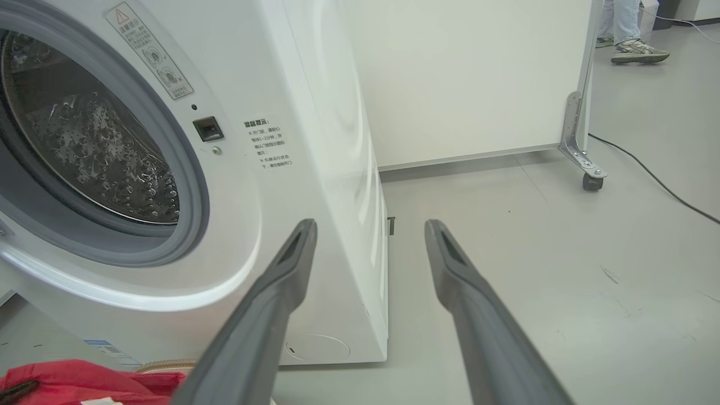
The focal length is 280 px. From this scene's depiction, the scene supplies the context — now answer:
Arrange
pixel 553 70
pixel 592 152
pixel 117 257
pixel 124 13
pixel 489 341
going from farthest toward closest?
pixel 592 152
pixel 553 70
pixel 117 257
pixel 124 13
pixel 489 341

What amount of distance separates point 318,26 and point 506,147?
0.741 m

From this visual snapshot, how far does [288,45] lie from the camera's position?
0.216 metres

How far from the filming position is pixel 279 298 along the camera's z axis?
7.2 centimetres

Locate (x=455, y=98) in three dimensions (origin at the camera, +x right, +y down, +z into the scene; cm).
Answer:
(26.6, -28.8, 77.0)

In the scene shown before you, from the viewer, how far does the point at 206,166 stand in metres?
0.274

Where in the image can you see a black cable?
(664, 186)

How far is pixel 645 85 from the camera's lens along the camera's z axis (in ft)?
3.924

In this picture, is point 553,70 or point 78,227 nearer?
point 78,227

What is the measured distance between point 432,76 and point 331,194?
606mm

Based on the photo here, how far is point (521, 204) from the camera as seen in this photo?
752 mm

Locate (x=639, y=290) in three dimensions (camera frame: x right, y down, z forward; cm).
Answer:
(52.4, 16.6, 49.7)

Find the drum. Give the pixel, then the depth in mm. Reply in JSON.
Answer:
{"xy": [95, 152], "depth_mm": 460}

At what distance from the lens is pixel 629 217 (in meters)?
0.638

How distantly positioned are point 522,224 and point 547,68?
407 millimetres

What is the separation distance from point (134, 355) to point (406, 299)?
21.25 inches

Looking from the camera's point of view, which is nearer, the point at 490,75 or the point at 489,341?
the point at 489,341

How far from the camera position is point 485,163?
3.104 ft

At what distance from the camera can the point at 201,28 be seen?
0.186 meters
